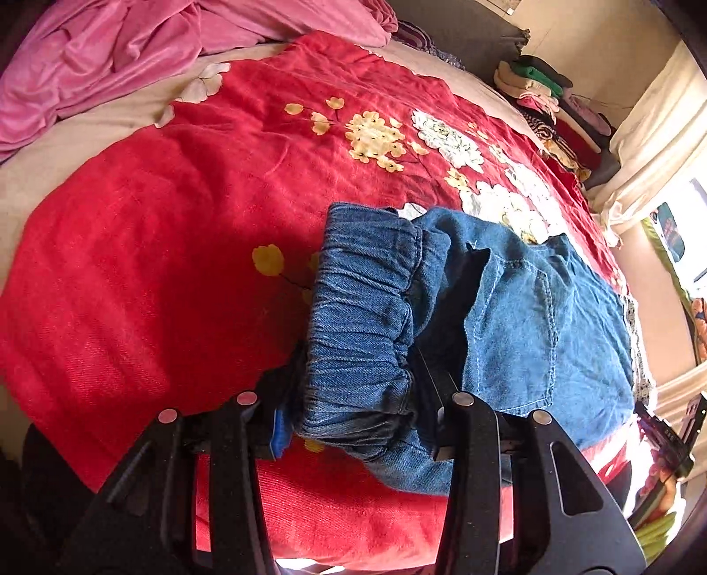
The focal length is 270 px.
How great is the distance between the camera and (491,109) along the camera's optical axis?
29.03 inches

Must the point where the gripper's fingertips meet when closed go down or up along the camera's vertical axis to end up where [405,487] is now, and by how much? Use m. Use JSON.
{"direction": "down", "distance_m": 0.055}

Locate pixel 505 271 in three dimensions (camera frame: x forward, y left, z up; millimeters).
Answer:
(155, -98, 7)

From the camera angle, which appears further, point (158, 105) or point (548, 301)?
point (158, 105)

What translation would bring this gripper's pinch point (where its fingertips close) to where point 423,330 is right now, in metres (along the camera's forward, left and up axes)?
(-0.016, -0.031, 0.014)

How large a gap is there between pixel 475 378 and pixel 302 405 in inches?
3.30

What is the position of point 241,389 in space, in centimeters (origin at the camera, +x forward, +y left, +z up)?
(10.3, 4.7, -4.6)

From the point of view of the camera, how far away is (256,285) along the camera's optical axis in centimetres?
12.3

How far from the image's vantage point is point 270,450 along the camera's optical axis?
62 mm

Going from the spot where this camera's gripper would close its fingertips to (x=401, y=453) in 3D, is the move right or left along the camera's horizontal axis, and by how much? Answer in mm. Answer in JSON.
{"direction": "right", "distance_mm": 19}

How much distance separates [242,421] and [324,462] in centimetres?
5.9

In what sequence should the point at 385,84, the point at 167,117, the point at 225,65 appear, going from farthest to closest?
the point at 385,84, the point at 225,65, the point at 167,117

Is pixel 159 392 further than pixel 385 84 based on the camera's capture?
No

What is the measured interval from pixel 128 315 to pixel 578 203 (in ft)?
2.719

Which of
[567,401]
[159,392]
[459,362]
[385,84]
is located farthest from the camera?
[385,84]

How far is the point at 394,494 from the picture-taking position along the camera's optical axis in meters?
0.104

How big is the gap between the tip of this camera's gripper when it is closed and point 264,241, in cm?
7.1

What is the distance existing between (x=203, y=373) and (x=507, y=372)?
0.157m

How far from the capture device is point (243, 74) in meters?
0.204

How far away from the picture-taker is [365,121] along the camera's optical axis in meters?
0.240

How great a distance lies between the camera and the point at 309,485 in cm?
9.5

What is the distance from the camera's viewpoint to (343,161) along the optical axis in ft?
0.666

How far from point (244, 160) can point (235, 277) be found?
87 millimetres

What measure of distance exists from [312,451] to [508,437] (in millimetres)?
83

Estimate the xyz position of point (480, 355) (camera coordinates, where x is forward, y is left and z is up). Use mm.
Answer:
(126, -66, -38)

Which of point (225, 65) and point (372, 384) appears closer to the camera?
point (372, 384)

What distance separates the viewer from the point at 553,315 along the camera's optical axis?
0.526ft
